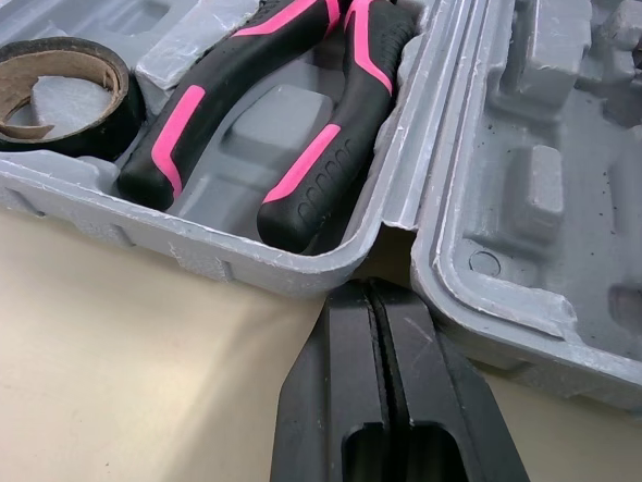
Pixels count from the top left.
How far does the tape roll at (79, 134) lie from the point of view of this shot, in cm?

~9.9 centimeters

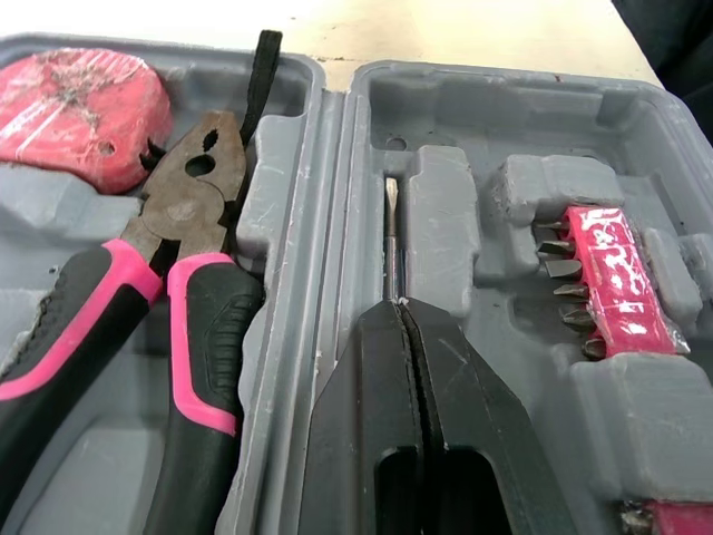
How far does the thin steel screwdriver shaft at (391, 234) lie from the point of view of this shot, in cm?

~12.0 centimeters

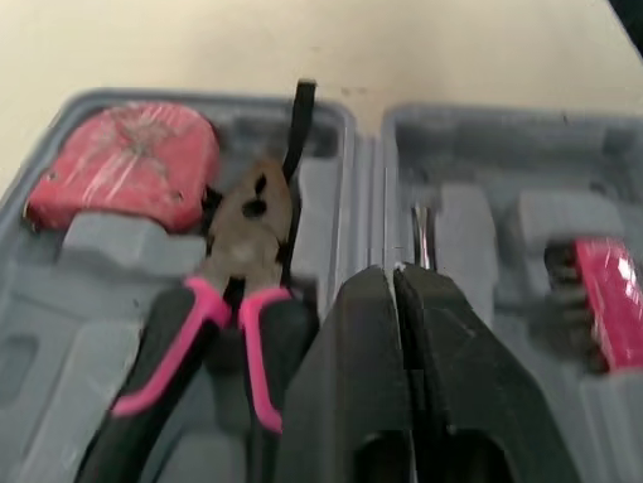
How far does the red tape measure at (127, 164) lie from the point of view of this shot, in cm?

~17.8 centimeters

